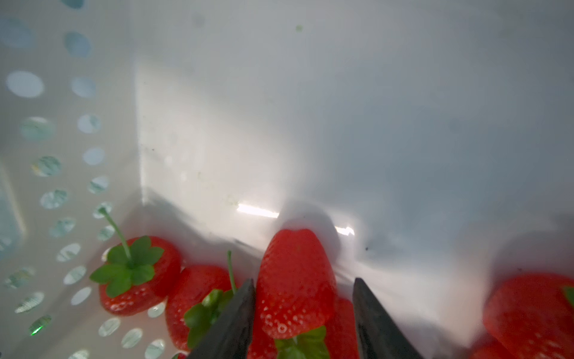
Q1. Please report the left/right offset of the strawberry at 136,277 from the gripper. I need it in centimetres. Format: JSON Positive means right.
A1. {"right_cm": -8.5}

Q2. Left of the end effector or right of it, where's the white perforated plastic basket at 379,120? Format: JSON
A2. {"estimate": "right"}

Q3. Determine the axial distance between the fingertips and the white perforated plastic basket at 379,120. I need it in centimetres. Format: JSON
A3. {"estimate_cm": 2.1}

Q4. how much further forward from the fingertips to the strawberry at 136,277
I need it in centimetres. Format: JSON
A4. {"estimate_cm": 0.9}

